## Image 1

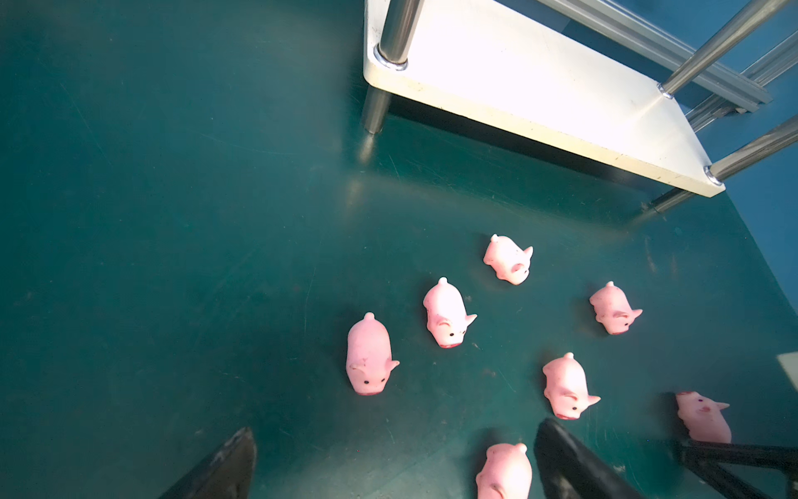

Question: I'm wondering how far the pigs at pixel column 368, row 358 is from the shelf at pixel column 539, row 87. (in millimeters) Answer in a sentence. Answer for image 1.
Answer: In the real scene, the shelf at pixel column 539, row 87 and the pigs at pixel column 368, row 358 are separated by 325 mm, point to point.

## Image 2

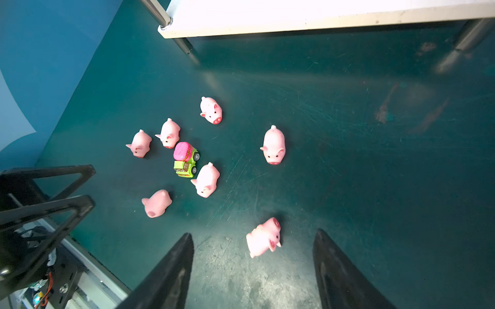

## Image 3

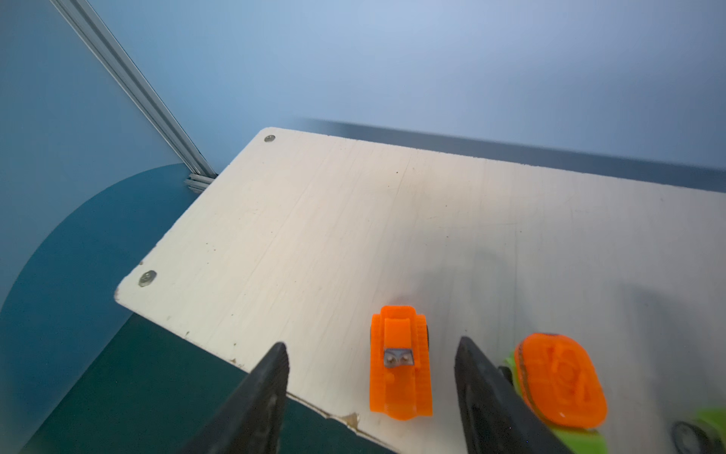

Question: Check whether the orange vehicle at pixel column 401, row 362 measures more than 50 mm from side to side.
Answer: Nope

